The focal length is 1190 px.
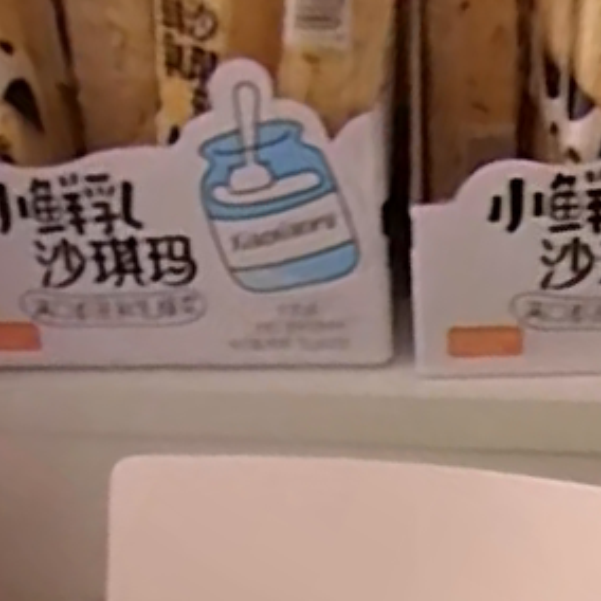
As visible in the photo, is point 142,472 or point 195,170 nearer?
point 142,472

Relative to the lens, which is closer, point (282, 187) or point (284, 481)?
point (284, 481)

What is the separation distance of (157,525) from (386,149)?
147mm

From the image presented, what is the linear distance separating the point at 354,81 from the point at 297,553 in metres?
0.152

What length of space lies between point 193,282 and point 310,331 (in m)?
0.042

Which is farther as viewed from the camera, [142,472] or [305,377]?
[305,377]

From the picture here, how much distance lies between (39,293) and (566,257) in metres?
0.175

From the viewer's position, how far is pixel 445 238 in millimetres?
372

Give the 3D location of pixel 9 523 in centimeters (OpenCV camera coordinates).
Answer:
(-10.9, 8.4, 44.6)

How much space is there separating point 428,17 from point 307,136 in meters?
0.080

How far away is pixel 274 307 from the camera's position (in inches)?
15.72

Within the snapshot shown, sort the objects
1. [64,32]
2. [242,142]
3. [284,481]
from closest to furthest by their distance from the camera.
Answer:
[284,481] < [242,142] < [64,32]

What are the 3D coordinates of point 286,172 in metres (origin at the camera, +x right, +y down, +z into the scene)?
(-0.004, -0.040, 0.377)

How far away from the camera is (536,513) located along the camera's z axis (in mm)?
276

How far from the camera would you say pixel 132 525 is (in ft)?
0.997

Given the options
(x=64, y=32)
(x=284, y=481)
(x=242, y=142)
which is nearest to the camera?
(x=284, y=481)

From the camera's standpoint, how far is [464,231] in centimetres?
36.9

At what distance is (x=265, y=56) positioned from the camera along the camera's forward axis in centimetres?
38.4

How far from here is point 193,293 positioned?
401mm

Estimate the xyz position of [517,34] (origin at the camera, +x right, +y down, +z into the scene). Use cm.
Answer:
(7.5, -9.2, 42.1)

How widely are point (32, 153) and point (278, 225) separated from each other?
0.292ft

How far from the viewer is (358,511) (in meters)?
0.297

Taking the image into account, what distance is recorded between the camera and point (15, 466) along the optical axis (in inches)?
17.21
